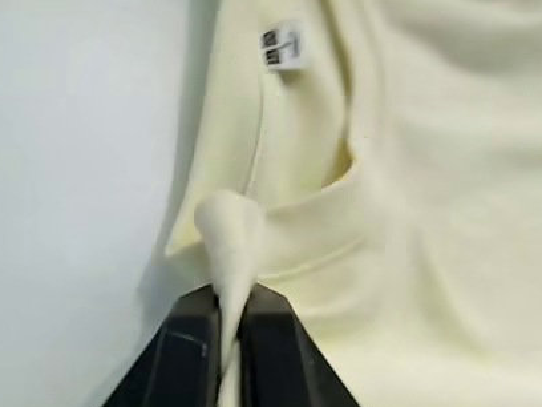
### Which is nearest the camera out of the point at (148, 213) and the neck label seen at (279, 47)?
the point at (148, 213)

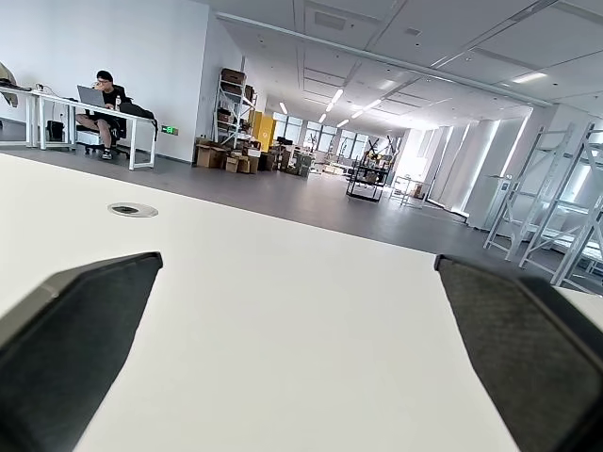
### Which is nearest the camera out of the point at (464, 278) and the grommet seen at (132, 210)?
the point at (464, 278)

